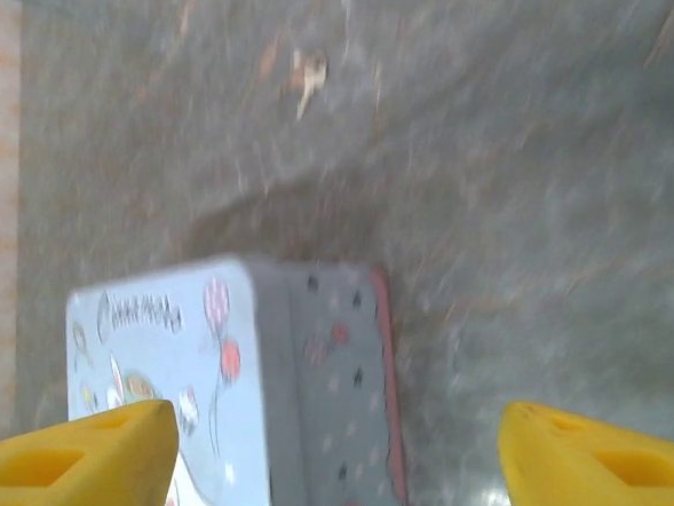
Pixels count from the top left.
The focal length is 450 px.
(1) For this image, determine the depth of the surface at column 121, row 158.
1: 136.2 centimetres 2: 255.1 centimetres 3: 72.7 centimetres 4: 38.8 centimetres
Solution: 4
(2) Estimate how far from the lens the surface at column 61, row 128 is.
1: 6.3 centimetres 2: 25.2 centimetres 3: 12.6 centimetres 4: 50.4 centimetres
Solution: 4
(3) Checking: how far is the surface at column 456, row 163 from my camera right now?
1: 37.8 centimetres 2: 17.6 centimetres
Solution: 2
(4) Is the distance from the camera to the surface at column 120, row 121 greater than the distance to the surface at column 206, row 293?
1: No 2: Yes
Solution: 2
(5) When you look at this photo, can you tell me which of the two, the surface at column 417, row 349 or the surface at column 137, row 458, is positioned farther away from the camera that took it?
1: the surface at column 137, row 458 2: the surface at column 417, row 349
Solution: 2
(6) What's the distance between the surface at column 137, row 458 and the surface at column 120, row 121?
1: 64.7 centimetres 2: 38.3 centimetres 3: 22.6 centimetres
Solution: 2
